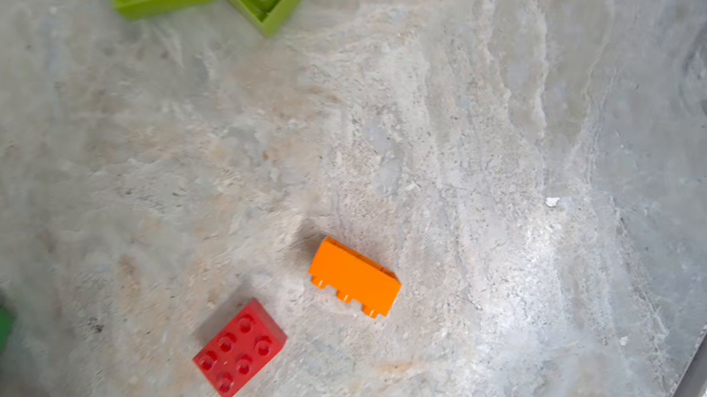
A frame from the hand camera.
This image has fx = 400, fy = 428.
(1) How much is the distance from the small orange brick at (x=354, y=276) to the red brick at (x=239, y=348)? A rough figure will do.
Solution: 8 cm
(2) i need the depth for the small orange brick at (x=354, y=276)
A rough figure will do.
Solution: 22 cm
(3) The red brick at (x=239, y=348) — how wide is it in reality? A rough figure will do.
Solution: 3 cm
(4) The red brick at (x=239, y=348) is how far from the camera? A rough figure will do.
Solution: 23 cm
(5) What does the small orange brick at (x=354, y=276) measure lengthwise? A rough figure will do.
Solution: 5 cm
